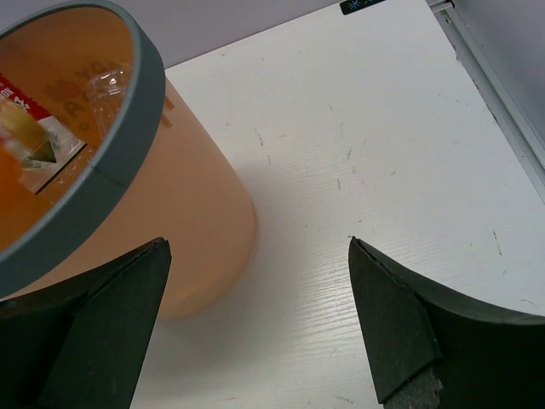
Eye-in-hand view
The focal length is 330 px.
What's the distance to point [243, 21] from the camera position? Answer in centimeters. Around 55.0 cm.
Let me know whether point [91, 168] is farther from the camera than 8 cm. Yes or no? Yes
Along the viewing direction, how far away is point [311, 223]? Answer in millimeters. The depth is 393 mm.
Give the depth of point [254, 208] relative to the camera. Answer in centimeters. Approximately 42.4 cm.
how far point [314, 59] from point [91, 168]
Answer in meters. approx 0.421 m
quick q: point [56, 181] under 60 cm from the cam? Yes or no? Yes
